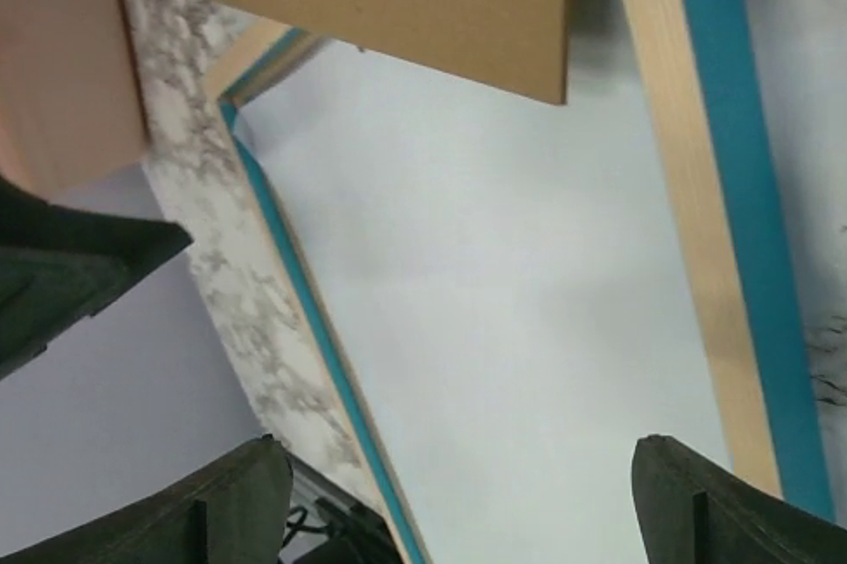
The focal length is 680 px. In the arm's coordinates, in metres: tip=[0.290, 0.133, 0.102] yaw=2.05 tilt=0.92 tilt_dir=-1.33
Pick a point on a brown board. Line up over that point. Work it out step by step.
Brown board: at (467, 9)
Spot straight below the gripper: (715, 305)
Gap right in the image ≈ -0.075 m
Gap up in the image ≈ 0.068 m
Image right, in the arm's axes = (cos(yaw), sin(yaw)) = (cos(2.05), sin(2.05)) = (-0.461, 0.887)
Image up, in the arm's axes = (-sin(yaw), cos(yaw)) = (-0.887, -0.461)
Move = gap right × image right + gap up × image up = -0.075 × (-0.461, 0.887) + 0.068 × (-0.887, -0.461) = (-0.026, -0.098) m
New position = tip + move = (0.290, 0.133) + (-0.026, -0.098) = (0.264, 0.035) m
Length of the move = √((-0.026)² + (-0.098)²) = 0.101 m
Lined up to begin with (within 0.02 m)? 0.101 ≥ 0.02, so no
